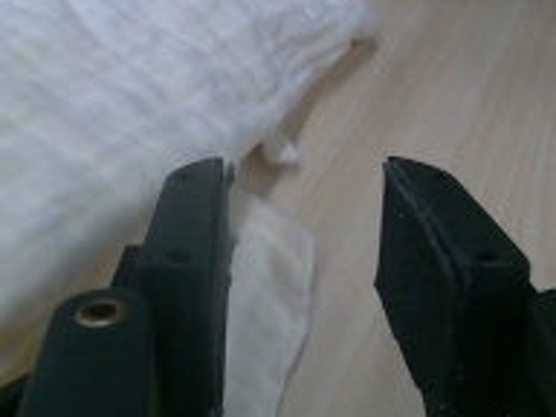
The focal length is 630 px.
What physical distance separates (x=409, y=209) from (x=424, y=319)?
15mm

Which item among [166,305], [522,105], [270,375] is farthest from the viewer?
[522,105]

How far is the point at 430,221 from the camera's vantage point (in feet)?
0.275

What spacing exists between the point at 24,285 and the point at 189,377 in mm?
59

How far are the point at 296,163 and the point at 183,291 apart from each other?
0.386 ft

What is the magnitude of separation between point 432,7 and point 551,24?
0.154 ft

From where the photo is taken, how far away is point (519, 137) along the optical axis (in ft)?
0.674

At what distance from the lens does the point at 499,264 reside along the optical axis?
74 millimetres

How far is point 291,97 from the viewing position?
0.188 m

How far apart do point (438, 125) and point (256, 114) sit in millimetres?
63

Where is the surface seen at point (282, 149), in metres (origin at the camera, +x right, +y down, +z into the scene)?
(0.001, -0.017, 0.182)

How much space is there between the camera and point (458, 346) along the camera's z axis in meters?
0.076

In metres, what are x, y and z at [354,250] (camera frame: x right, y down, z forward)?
(0.020, 0.011, 0.172)

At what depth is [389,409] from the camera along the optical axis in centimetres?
15.2

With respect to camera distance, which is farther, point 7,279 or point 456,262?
point 7,279

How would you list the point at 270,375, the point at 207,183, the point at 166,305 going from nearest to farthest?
the point at 166,305
the point at 207,183
the point at 270,375

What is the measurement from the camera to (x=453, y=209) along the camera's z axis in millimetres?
85

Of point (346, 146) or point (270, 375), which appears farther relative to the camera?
point (346, 146)

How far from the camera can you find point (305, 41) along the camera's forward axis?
0.640 feet

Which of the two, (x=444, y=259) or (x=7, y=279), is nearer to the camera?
(x=444, y=259)

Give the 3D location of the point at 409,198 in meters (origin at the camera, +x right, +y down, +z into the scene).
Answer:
(0.018, -0.002, 0.090)

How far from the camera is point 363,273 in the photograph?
16.9 centimetres

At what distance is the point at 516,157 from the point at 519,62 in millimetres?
44
